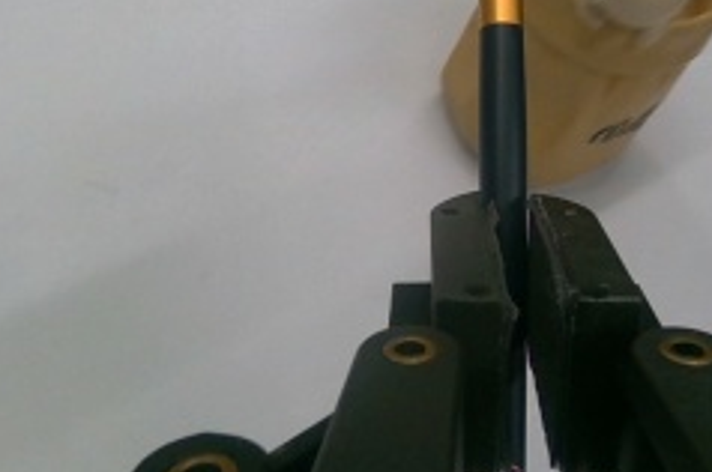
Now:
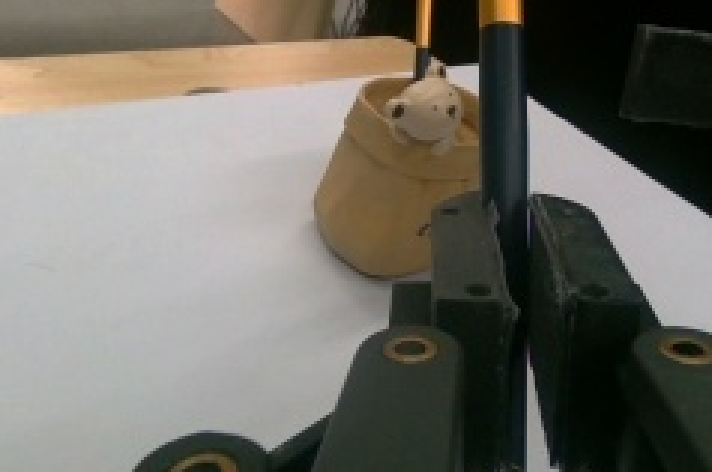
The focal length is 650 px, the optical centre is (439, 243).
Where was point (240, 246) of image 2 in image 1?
[349, 142]
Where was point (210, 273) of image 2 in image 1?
[314, 188]
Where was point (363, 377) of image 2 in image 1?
on the gripper
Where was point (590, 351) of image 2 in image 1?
on the gripper
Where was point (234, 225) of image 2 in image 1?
[339, 108]
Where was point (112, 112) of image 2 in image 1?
out of view
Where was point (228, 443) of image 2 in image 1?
on the gripper
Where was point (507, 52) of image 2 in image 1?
moved
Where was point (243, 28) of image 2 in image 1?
out of view
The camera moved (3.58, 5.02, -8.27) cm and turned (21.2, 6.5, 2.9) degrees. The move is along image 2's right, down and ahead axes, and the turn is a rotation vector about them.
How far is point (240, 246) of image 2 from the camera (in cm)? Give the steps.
Same point in image 1: (349, 142)
Lens distortion: small
With the camera's turn undone = (349, 142) rotated by (-21.2, -6.5, -2.9) degrees = (271, 393)
Parallax in y = 393 - 246 = 147 px
Pixels from centre = 393 - 243 = 150 px
Depth = (focal length * move down - pixels from centre * move ahead) / parallax = (650 * 5.02 - 150 * (-8.27)) / 147 = (3263 - (-1240.5)) / 147 = 4503.5 / 147 = 30.6 cm
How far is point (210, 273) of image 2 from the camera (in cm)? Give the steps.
Same point in image 1: (314, 188)
Lens distortion: small
With the camera's turn undone = (314, 188) rotated by (-21.2, -6.5, -2.9) degrees = (231, 445)
Parallax in y = 445 - 273 = 172 px
Pixels from centre = 445 - 243 = 202 px
Depth = (focal length * move down - pixels from centre * move ahead) / parallax = (650 * 5.02 - 202 * (-8.27)) / 172 = (3263 - (-1670.54)) / 172 = 4933.54 / 172 = 28.7 cm
